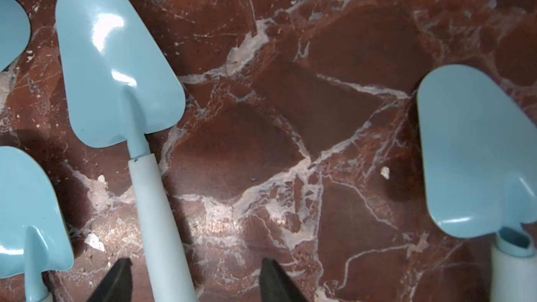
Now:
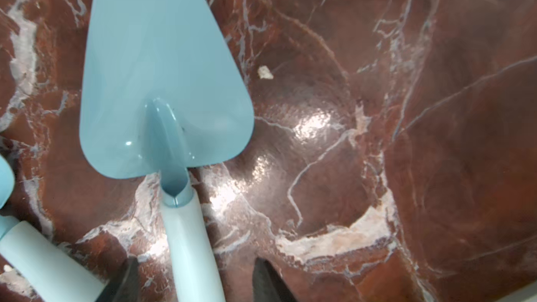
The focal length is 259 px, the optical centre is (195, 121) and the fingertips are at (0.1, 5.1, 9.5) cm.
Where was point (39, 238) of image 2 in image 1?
[160, 175]
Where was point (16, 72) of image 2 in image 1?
[231, 56]
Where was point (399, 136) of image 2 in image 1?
[438, 269]
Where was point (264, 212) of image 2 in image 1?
[322, 263]
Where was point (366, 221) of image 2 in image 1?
out of view
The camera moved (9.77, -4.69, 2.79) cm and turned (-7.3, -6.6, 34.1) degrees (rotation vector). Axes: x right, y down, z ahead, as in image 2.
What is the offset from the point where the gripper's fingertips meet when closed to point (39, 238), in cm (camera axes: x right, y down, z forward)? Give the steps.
Match in image 1: (160, 175)
Lens distortion: small
With the camera's turn undone = (160, 175) rotated by (7.3, 6.6, -34.1) degrees = (215, 145)
Shift in x = 215 - 39 = 176 px
Pixels from centre = 215 - 195 = 20 px
Depth = (focal length * move right - pixels from centre * move ahead) / shift = (259 * 9.77 - 20 * 2.79) / 176 = (2530.43 - 55.8) / 176 = 2474.63 / 176 = 14.1 cm
Right of the camera ~ -8.5 cm
Down from the camera ~ 5.9 cm
From the fingertips = (right, down, depth) - fingertips = (-8.5, 5.9, 14.1) - (0.1, 5.1, 9.5) = (-8.6, 0.8, 4.6) cm
Between the fingers? no
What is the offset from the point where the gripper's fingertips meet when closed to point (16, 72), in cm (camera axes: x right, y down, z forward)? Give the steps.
Match in image 1: (231, 56)
Lens distortion: small
With the camera's turn undone = (231, 56) rotated by (7.3, 6.6, -34.1) degrees = (207, 2)
Shift in x = 207 - 16 = 191 px
Pixels from centre = 207 - 195 = 12 px
Depth = (focal length * move right - pixels from centre * move ahead) / shift = (259 * 9.77 - 12 * 2.79) / 191 = (2530.43 - 33.48) / 191 = 2496.95 / 191 = 13.1 cm
Right of the camera ~ -9.0 cm
Down from the camera ~ -2.3 cm
From the fingertips = (right, down, depth) - fingertips = (-9.0, -2.3, 13.1) - (0.1, 5.1, 9.5) = (-9.1, -7.4, 3.6) cm
Between the fingers? no
